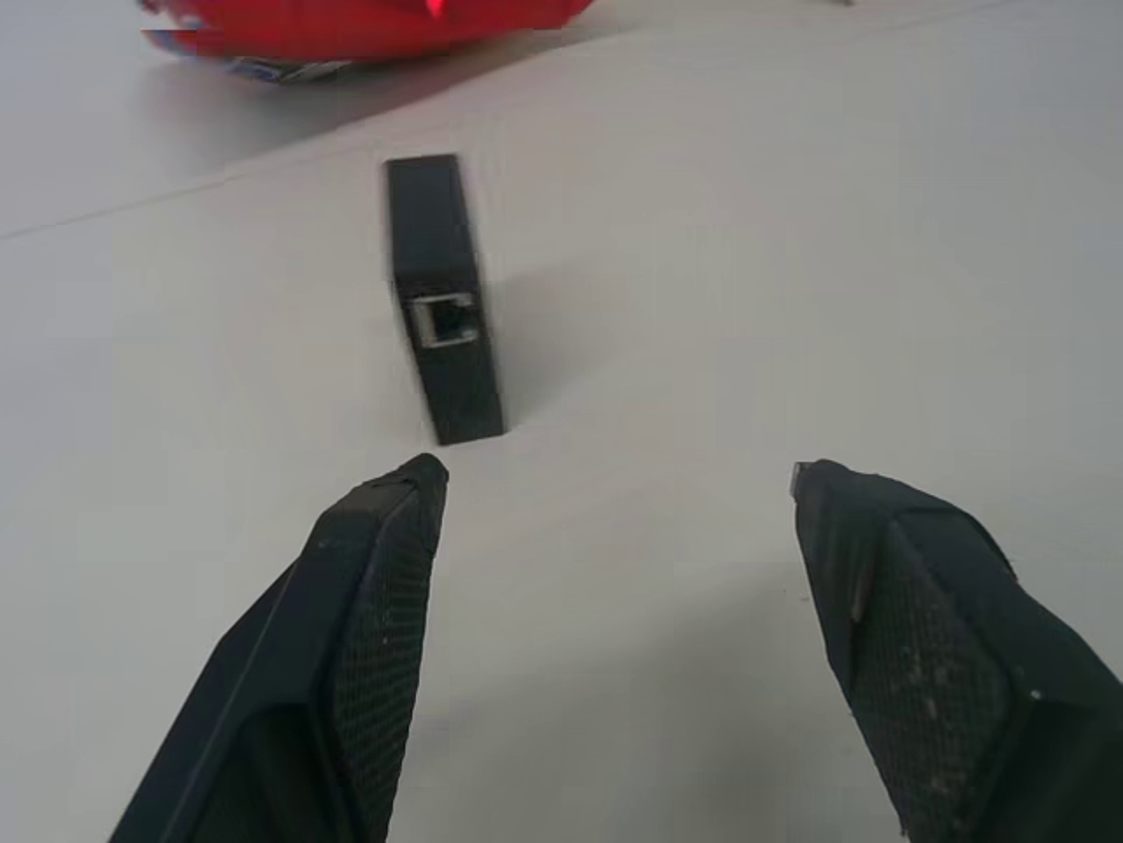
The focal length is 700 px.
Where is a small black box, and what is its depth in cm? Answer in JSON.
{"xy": [439, 288], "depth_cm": 14.6}
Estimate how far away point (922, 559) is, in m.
0.07
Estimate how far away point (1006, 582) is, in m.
0.06
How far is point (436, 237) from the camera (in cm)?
15.1
